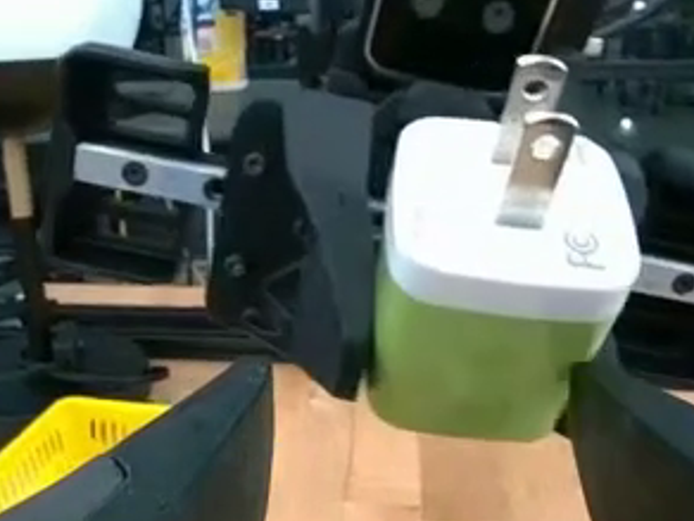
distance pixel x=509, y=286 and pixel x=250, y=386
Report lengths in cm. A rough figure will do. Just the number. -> 3
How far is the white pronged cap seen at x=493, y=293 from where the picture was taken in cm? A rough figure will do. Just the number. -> 10
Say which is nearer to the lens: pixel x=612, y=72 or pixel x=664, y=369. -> pixel x=664, y=369
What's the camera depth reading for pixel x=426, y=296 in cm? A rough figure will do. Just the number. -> 10
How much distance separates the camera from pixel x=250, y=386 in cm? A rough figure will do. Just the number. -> 9
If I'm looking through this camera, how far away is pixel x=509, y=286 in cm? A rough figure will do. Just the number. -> 10
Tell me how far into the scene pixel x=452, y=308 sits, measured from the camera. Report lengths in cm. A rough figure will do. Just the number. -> 10
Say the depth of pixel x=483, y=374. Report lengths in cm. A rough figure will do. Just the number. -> 11
